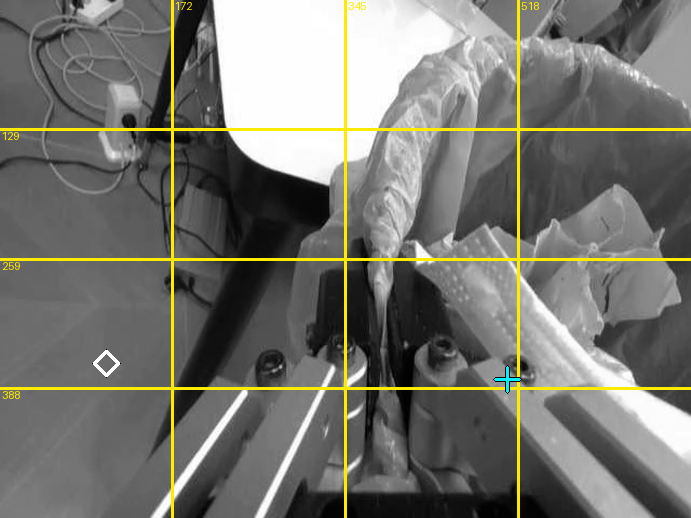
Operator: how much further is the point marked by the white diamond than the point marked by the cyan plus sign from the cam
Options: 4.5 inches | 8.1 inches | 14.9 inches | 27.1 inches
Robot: 27.1 inches
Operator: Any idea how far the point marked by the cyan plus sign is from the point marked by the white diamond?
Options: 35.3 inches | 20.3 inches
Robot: 35.3 inches
